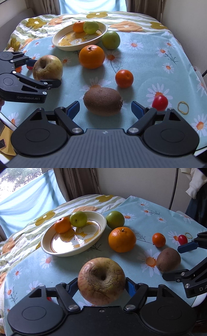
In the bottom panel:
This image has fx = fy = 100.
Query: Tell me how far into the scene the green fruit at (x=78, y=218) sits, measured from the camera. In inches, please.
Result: ~10.4 in
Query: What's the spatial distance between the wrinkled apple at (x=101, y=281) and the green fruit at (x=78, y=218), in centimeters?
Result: ~21.7 cm
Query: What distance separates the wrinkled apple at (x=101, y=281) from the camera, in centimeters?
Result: ~11.9 cm
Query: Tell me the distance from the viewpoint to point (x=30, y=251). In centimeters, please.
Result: ~59.4 cm
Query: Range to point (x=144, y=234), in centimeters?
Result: ~24.5 cm
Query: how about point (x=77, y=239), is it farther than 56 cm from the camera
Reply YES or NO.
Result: NO
